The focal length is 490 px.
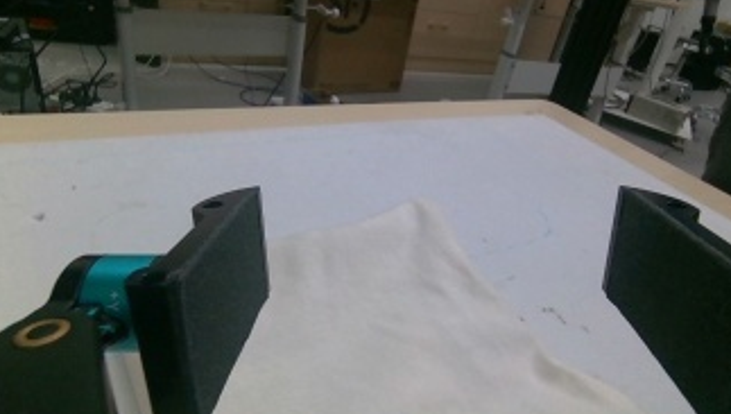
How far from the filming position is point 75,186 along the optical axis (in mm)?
310

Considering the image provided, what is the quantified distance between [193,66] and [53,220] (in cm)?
237.6

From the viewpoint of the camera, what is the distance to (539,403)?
22.3 cm

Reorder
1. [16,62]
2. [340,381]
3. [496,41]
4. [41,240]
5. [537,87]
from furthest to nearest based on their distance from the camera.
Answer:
[496,41] → [537,87] → [16,62] → [41,240] → [340,381]

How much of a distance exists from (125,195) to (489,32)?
3.18 m

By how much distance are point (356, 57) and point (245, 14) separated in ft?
2.48

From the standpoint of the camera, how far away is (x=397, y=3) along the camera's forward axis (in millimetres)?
2385

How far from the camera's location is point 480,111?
0.57 metres

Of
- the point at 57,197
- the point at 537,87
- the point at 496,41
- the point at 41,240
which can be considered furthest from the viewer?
the point at 496,41

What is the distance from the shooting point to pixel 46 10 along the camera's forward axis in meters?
2.34

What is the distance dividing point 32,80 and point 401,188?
4.867 feet

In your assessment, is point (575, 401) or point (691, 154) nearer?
point (575, 401)

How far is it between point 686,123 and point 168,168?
324.5 cm

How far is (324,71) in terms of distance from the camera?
2.38m

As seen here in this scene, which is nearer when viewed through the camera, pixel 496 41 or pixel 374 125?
pixel 374 125

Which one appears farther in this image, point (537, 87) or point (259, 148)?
point (537, 87)

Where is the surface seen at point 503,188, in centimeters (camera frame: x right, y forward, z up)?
(11.6, 40.5, 1.5)

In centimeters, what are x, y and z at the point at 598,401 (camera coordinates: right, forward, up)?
(11.1, 22.6, -9.3)

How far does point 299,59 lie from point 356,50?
589 mm

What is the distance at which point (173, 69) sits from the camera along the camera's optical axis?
237.3 centimetres

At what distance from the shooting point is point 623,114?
9.017 feet

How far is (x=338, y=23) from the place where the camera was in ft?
7.49

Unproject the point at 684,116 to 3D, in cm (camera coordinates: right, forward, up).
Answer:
(182.2, 269.1, 51.7)
